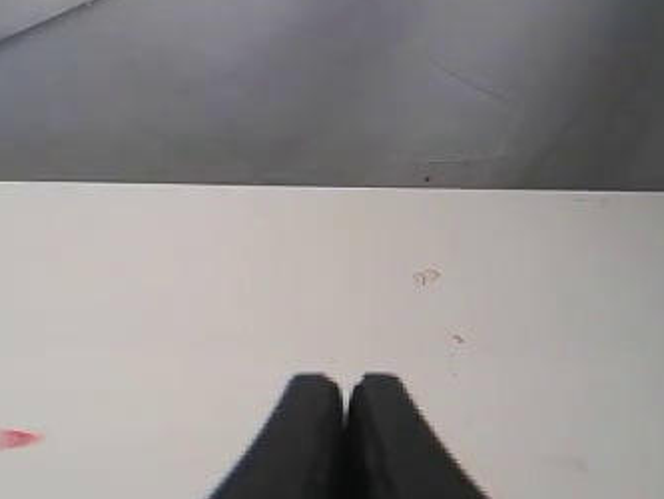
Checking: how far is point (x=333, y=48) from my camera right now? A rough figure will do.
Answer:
The depth is 0.94 meters.
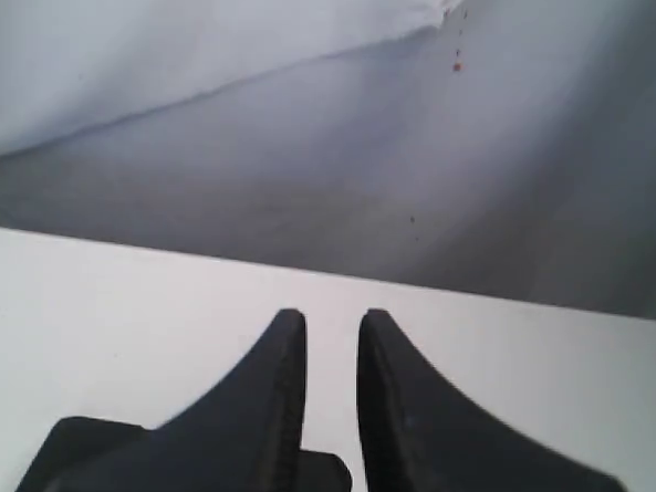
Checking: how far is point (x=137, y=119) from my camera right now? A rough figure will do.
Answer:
The depth is 0.81 meters.
